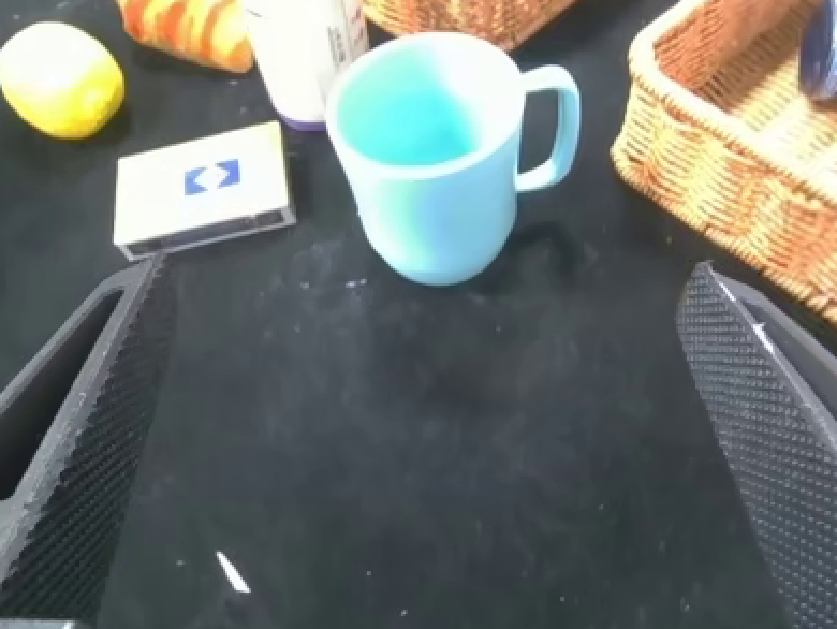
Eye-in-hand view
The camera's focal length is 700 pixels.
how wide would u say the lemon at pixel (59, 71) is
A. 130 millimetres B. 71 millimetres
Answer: B.
